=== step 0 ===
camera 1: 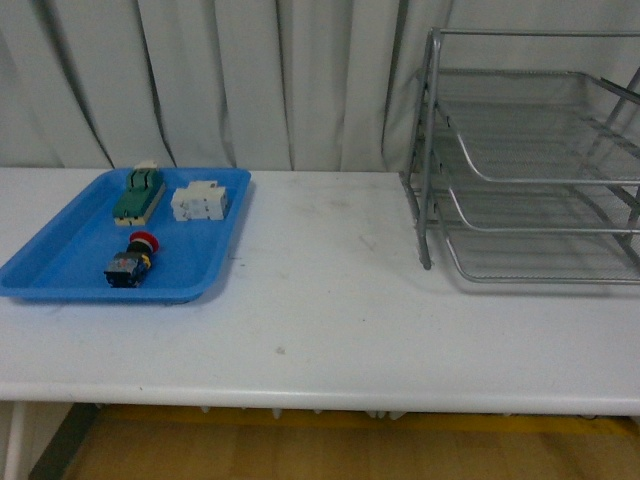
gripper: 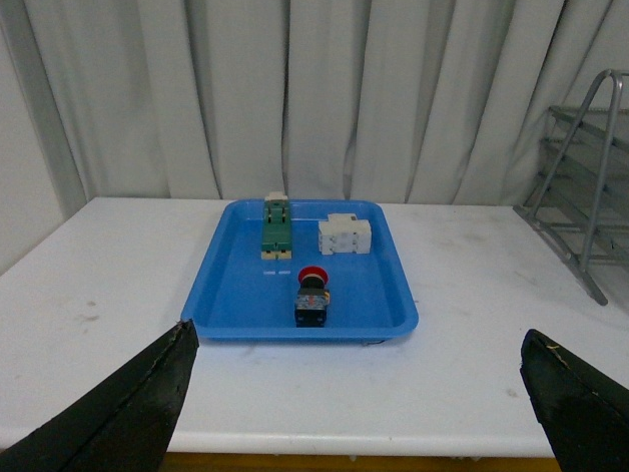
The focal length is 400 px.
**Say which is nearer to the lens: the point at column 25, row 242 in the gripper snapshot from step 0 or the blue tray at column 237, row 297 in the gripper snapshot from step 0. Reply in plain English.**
Of the point at column 25, row 242 in the gripper snapshot from step 0 and the blue tray at column 237, row 297 in the gripper snapshot from step 0, the camera is closer to the blue tray at column 237, row 297 in the gripper snapshot from step 0.

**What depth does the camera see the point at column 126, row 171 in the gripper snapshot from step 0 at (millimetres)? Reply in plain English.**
The depth of the point at column 126, row 171 in the gripper snapshot from step 0 is 728 mm.

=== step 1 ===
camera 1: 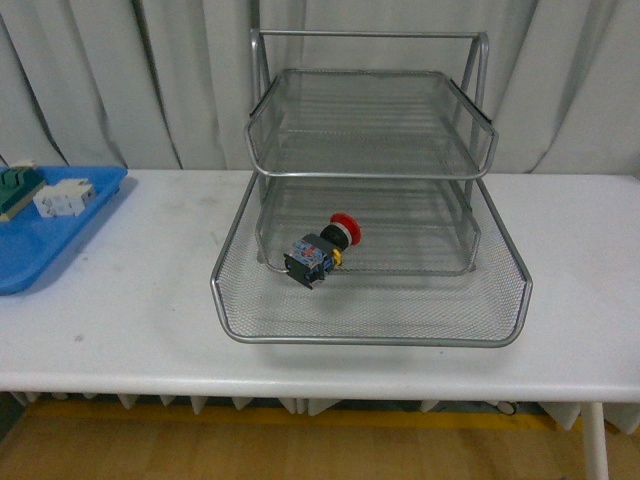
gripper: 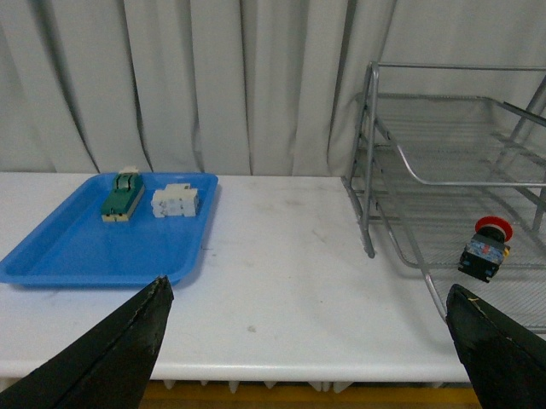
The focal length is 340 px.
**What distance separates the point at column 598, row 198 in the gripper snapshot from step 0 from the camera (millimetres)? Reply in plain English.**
From where the picture was taken, the point at column 598, row 198 in the gripper snapshot from step 0 is about 504 mm away.

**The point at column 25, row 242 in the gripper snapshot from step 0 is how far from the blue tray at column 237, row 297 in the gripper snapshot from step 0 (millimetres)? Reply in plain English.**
Straight-line distance, the blue tray at column 237, row 297 in the gripper snapshot from step 0 to the point at column 25, row 242 in the gripper snapshot from step 0: 366 mm.

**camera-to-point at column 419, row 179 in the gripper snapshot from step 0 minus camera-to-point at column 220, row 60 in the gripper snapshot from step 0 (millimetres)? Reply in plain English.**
Relative to the camera, the point at column 419, row 179 in the gripper snapshot from step 0 is deeper than the point at column 220, row 60 in the gripper snapshot from step 0 by 103 mm.

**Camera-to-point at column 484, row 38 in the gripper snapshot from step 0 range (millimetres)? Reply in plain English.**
The distance between the lens and the point at column 484, row 38 in the gripper snapshot from step 0 is 602 mm.

